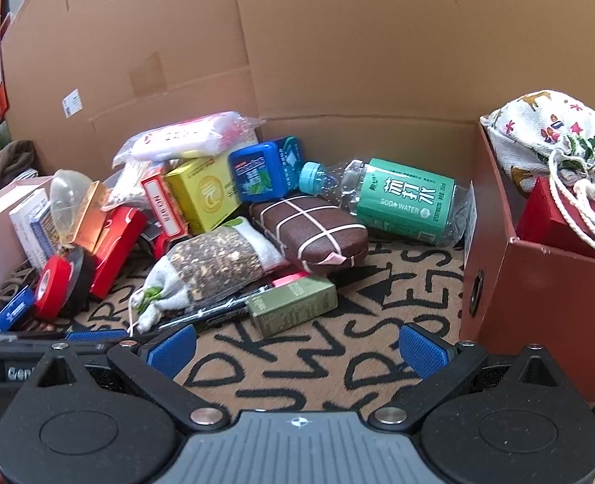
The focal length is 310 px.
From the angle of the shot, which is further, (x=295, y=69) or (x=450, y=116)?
(x=295, y=69)

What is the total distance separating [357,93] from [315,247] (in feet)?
0.507

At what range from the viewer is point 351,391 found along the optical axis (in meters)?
0.170

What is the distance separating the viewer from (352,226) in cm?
24.0

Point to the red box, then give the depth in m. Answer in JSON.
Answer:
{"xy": [543, 304], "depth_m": 0.098}

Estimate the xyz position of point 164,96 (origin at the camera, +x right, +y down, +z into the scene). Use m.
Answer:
(-0.176, -0.194, 0.358)

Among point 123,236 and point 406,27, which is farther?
point 123,236

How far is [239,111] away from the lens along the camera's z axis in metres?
0.332

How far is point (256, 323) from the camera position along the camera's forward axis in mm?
212

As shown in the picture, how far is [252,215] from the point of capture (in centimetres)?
31.8

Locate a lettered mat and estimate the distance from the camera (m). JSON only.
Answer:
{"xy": [291, 367], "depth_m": 0.193}

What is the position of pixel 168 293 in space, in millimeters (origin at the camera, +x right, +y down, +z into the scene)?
(-102, 40, 230)

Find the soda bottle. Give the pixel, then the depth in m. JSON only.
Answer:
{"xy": [399, 200], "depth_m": 0.252}

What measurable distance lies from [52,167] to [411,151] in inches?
30.99

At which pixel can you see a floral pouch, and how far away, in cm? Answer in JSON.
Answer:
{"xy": [543, 133], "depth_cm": 11.5}

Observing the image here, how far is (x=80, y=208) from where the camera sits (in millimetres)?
312

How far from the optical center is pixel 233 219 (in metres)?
0.304

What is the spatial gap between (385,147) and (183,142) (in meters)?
0.188

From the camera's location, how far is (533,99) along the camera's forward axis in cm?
12.7

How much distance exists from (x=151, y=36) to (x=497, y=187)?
416 mm
